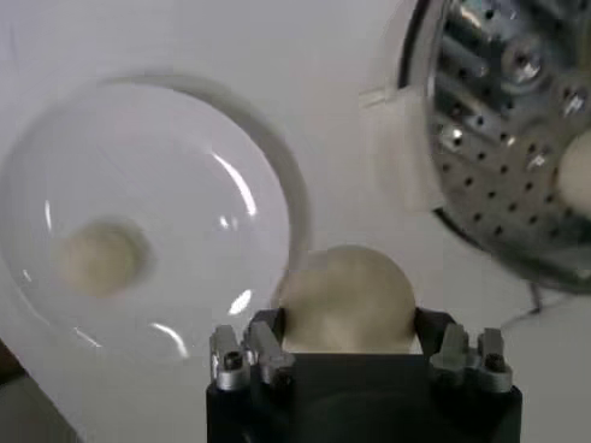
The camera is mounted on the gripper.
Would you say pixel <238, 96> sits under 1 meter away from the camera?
Yes.
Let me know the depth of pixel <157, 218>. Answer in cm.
It's 47.5 centimeters away.
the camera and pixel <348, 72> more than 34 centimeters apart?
Yes.
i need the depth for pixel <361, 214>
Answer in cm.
Close to 48.0 centimeters.
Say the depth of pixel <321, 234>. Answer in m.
Around 0.486 meters.
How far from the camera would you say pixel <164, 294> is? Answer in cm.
Maybe 50.0 centimeters.
